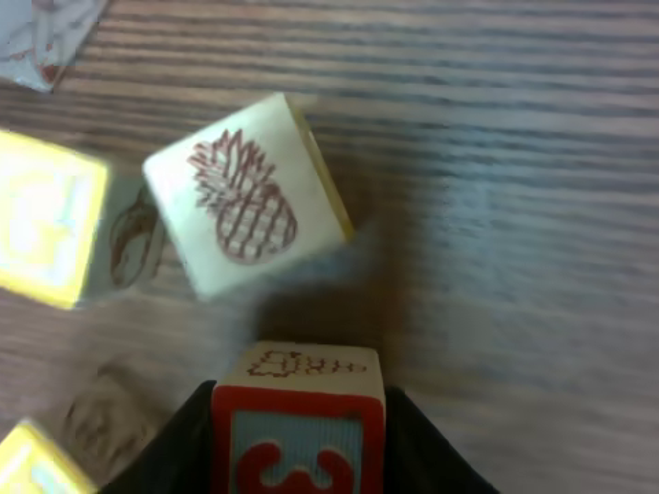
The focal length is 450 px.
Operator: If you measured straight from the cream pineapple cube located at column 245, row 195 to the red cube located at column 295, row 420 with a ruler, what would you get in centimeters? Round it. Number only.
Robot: 4
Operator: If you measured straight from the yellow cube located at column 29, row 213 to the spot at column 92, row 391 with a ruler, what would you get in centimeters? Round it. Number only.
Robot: 6
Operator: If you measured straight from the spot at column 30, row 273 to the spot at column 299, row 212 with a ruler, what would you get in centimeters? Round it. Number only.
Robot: 6
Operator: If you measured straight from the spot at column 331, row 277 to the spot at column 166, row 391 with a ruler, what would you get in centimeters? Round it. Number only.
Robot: 6
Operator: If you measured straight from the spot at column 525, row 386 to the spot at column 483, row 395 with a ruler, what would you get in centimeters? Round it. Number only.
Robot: 1
